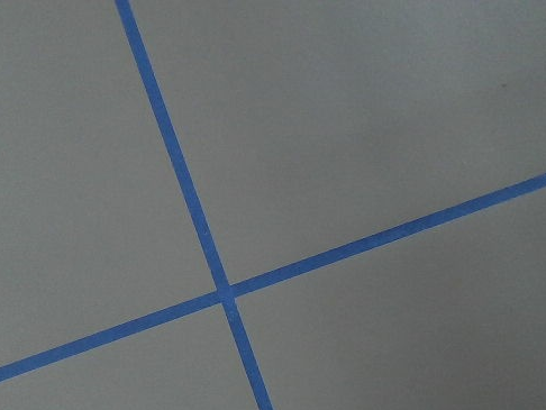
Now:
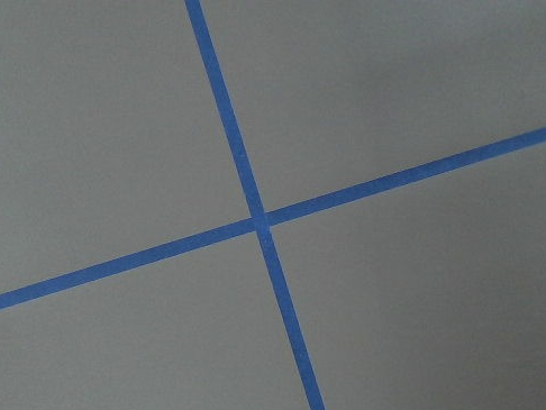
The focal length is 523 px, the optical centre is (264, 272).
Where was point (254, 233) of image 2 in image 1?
[220, 304]
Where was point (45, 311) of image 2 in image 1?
[24, 388]
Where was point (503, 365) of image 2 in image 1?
out of view
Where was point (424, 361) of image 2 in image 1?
out of view
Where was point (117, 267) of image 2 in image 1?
[91, 343]
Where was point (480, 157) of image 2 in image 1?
[426, 225]
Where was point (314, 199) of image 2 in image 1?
[274, 270]
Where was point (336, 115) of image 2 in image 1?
[291, 192]
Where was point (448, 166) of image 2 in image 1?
[398, 235]
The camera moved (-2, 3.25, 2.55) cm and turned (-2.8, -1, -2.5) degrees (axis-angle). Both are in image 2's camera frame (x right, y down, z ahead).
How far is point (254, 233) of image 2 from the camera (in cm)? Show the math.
In image 1: (220, 304)
Lens distortion: small
Corrected for the turn = (220, 304) rotated by (2.8, 1, 2.5) degrees = (228, 277)
Shift in y = 277 - 233 = 44 px
Pixels from centre = 277 - 272 = 5 px
Depth = (focal length * move down - pixels from centre * move ahead) / shift = (523 * 3.25 - 5 * 2.55) / 44 = (1699.75 - 12.75) / 44 = 1687 / 44 = 38.3 cm
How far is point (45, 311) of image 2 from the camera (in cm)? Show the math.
In image 1: (24, 388)
Lens distortion: small
Corrected for the turn = (24, 388) rotated by (2.8, 1, 2.5) degrees = (33, 351)
Shift in y = 351 - 311 = 40 px
Pixels from centre = 351 - 272 = 79 px
Depth = (focal length * move down - pixels from centre * move ahead) / shift = (523 * 3.25 - 79 * 2.55) / 40 = (1699.75 - 201.45) / 40 = 1498.3 / 40 = 37.5 cm
